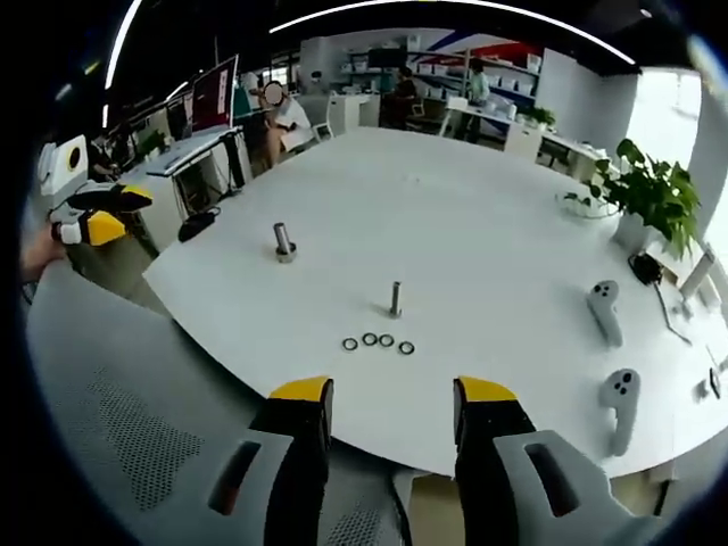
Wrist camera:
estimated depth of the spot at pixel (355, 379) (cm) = 25.0
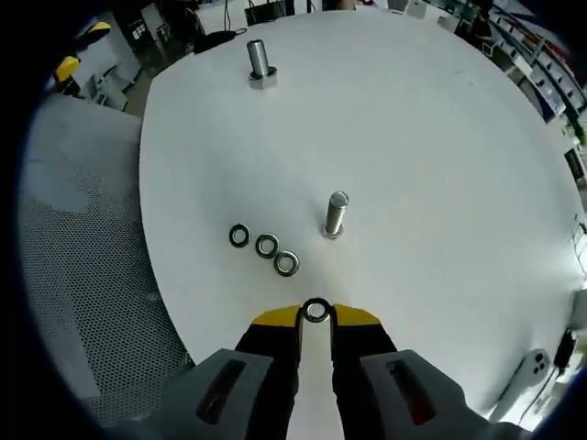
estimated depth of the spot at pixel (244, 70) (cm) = 21.7
